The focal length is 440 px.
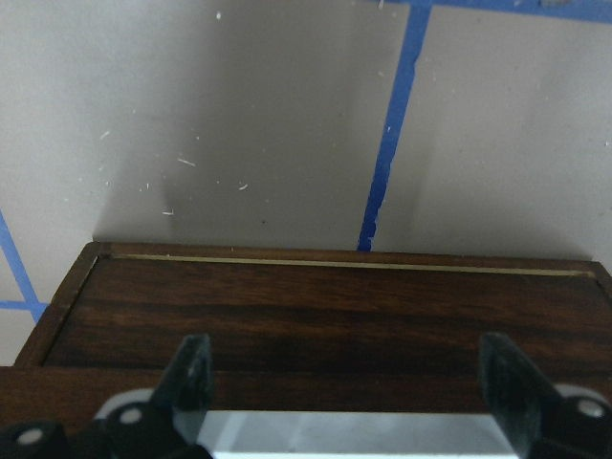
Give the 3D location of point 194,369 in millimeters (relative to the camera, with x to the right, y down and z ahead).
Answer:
(-30, 37, 117)

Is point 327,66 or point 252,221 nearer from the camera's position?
point 327,66

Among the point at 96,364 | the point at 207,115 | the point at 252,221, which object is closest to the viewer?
the point at 96,364

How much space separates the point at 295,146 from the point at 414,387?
0.145 m

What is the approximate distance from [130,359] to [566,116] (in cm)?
26.7

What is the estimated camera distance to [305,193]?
10.67 inches

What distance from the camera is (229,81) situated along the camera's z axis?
23.3 centimetres

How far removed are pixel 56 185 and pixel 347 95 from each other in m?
0.181

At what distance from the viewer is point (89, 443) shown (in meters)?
0.091

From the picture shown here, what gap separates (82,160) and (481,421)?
0.243 m

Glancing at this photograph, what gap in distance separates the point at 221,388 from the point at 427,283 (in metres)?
0.163

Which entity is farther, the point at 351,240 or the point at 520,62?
the point at 351,240

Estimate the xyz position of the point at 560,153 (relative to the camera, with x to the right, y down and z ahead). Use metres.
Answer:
(0.146, -0.045, 0.257)

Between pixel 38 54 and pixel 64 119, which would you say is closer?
pixel 38 54

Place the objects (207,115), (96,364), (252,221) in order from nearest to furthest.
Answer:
1. (96,364)
2. (207,115)
3. (252,221)

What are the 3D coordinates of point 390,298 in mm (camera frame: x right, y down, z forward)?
(51, 42, 274)

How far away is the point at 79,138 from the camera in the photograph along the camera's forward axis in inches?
9.85

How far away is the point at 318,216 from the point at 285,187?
0.095 ft

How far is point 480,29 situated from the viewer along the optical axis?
21.8 cm

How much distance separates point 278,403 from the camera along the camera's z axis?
0.536 feet

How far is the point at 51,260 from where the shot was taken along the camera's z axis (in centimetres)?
30.1

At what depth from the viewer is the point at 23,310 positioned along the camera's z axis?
13.00 inches

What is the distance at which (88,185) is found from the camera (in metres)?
0.267
